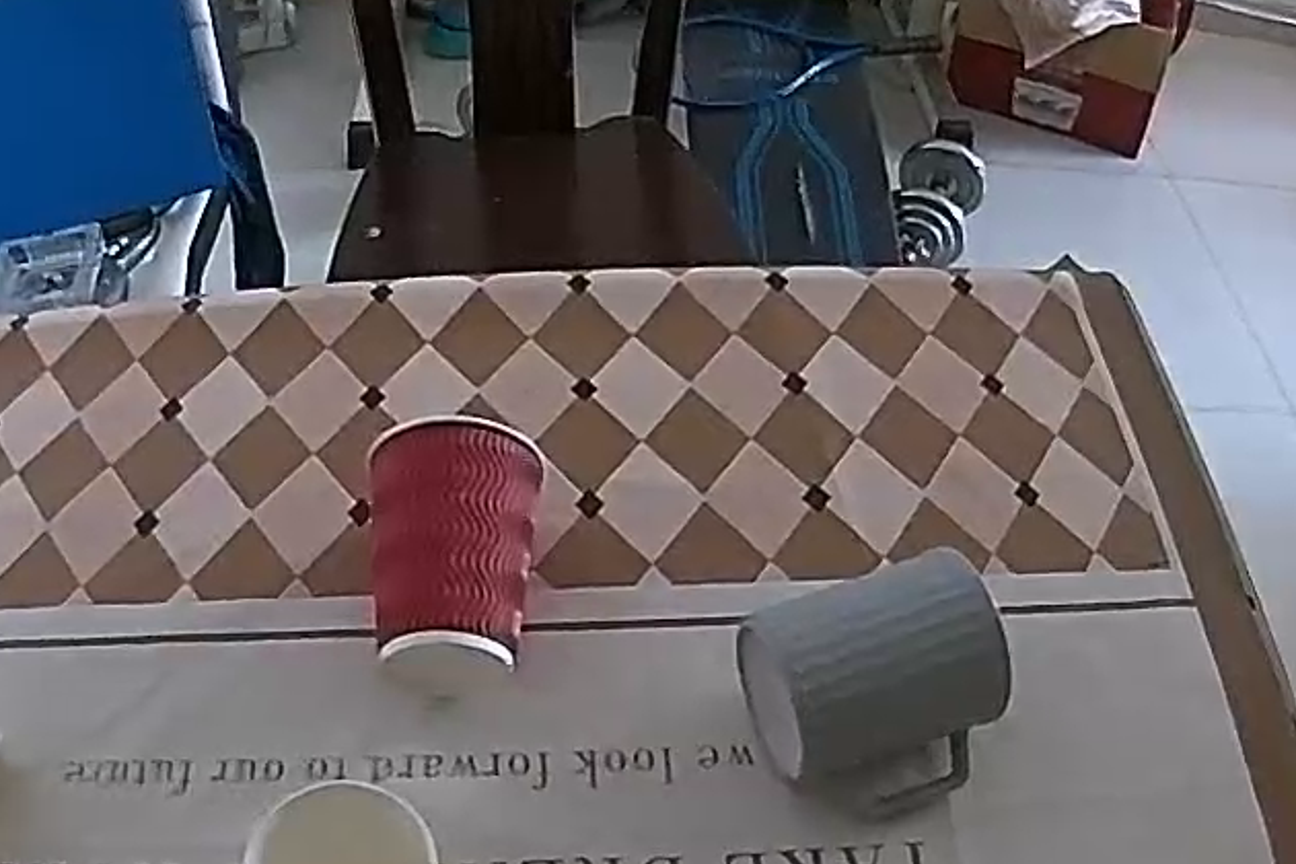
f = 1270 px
If the grey ribbed mug were knocked straight sideways toward the closer of the photo's left and right edges, which edge would it head for, right or left? right
Say the grey ribbed mug is blown rightward. Does it drift toward the edge or the middle of the image? the edge
If this photo were flipped upside down, would the red ripple paper cup appear below the grey ribbed mug? yes
